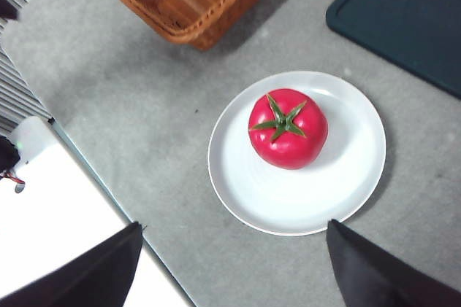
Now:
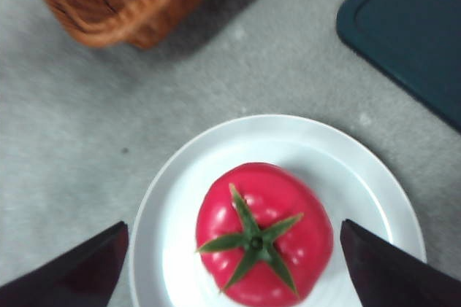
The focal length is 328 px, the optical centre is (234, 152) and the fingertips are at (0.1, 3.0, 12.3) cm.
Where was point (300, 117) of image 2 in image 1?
[307, 71]
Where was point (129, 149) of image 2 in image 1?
[199, 110]
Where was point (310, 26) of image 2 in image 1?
[310, 23]
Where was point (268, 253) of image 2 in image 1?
[289, 125]
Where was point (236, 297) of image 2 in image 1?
[272, 153]
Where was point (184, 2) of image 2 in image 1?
[229, 17]
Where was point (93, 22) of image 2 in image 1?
[180, 29]
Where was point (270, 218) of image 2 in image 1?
[290, 109]
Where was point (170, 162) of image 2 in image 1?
[229, 106]
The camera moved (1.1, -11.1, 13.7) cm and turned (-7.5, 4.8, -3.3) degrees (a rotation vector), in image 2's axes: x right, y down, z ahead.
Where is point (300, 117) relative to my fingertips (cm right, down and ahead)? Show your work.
Match in image 1: (307, 71)
Lens distortion: small
With the camera's turn undone = (307, 71) rotated by (7.5, -4.8, 3.3) degrees = (287, 29)
Disparity in y = 29 - 117 = -88 px
Pixels from centre = 29 - 152 = -123 px
Depth = (focal length · move down - pixels from centre · move ahead) / disparity = (328 · (-11.1) - (-123) · 13.7) / (-88) = (-3640.8 - (-1685.1)) / (-88) = -1955.7 / (-88) = 22.2 cm
Right of the camera = (x - centre x) · depth / focal length = (300 - 234) · 22.2 / 328 = 4.5 cm
Down from the camera = (y - centre y) · depth / focal length = (117 - 152) · 22.2 / 328 = -2.4 cm
Offset = (right, down, depth) - fingertips = (4.5, -2.4, 22.2) - (0.1, 3.0, 12.3) = (4.4, -5.4, 9.9) cm
Between the fingers? no
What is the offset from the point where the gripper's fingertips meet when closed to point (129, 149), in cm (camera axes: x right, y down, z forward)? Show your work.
Match in image 1: (199, 110)
Lens distortion: small
With the camera's turn undone = (199, 110) rotated by (7.5, -4.8, 3.3) degrees = (173, 62)
Disparity in y = 62 - 149 = -87 px
Pixels from centre = 62 - 152 = -90 px
Depth = (focal length · move down - pixels from centre · move ahead) / disparity = (328 · (-11.1) - (-90) · 13.7) / (-87) = (-3640.8 - (-1233)) / (-87) = -2407.8 / (-87) = 27.7 cm
Right of the camera = (x - centre x) · depth / focal length = (129 - 234) · 27.7 / 328 = -8.9 cm
Down from the camera = (y - centre y) · depth / focal length = (149 - 152) · 27.7 / 328 = -0.3 cm
Offset = (right, down, depth) - fingertips = (-8.9, -0.3, 27.7) - (0.1, 3.0, 12.3) = (-9.0, -3.3, 15.4) cm
Between the fingers? no
